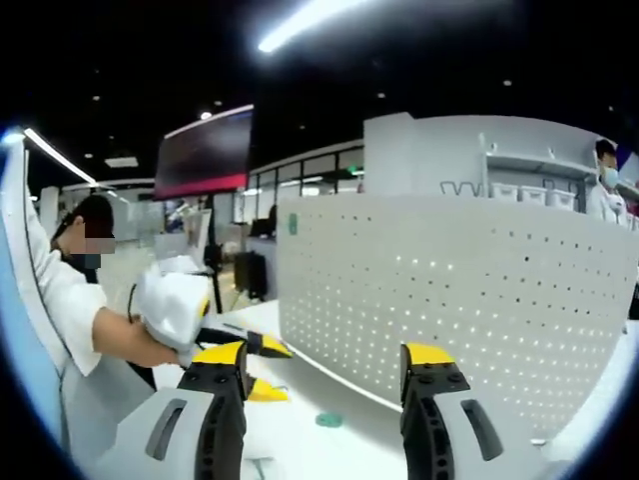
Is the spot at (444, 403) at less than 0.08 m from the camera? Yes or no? Yes.
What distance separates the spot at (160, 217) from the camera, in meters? 4.11
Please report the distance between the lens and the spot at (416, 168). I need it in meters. 2.50
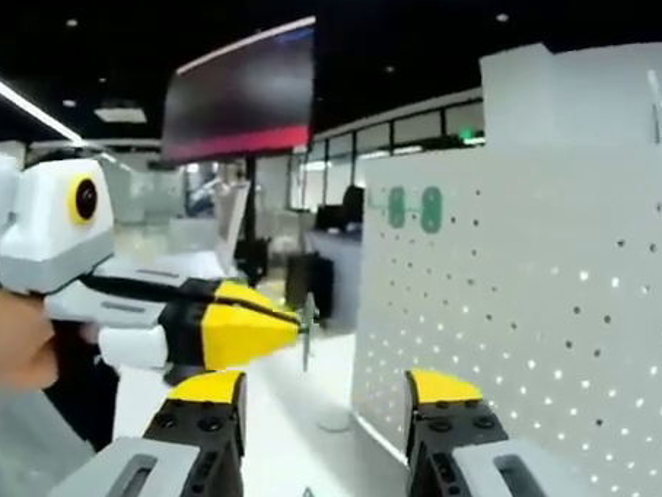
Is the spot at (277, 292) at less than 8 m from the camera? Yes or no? Yes.
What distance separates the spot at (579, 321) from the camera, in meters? 0.16
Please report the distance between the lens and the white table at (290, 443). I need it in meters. 0.36
